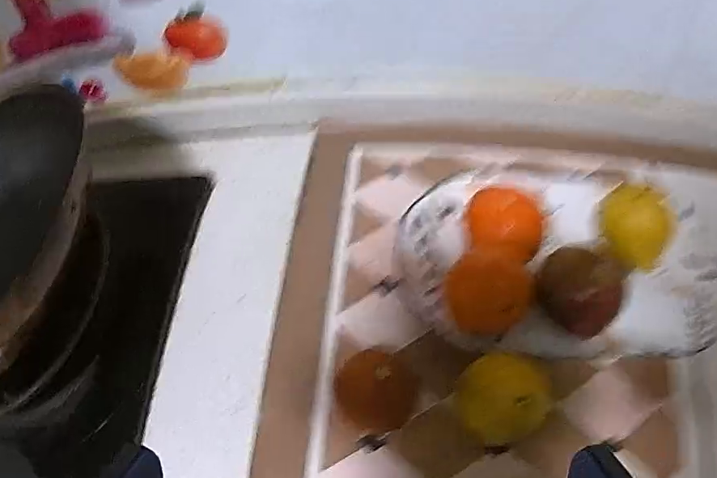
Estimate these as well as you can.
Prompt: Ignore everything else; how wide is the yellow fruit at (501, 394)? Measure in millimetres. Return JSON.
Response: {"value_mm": 60}

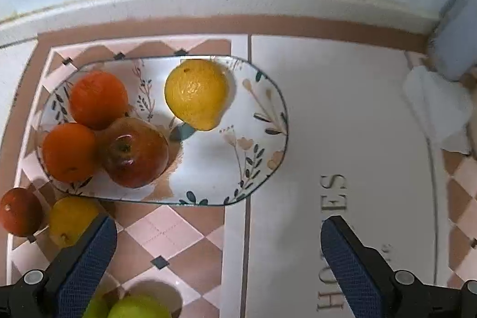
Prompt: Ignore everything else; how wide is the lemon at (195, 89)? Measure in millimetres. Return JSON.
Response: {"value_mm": 58}

